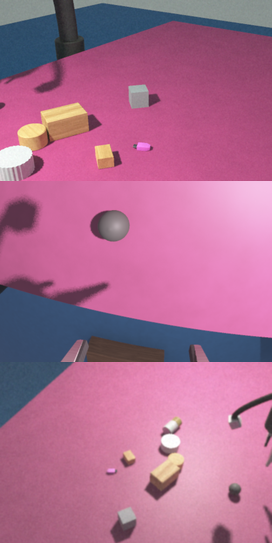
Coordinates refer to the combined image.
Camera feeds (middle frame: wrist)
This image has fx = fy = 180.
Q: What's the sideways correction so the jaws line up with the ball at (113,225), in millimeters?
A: left: 28
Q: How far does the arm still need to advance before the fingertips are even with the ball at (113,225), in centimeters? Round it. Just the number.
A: 9
